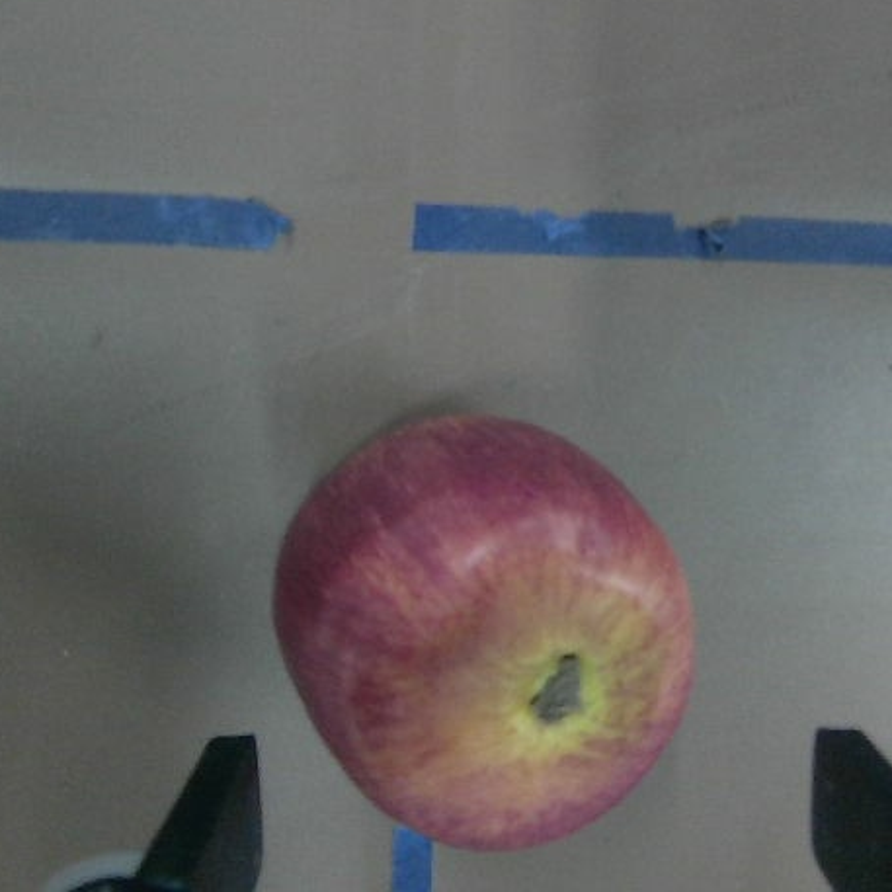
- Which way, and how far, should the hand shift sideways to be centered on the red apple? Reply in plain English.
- Taken left-right from the claw, the red apple is located 0.3 inches to the left.
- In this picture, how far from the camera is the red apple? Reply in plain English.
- From where the picture was taken, the red apple is about 5.7 inches away.
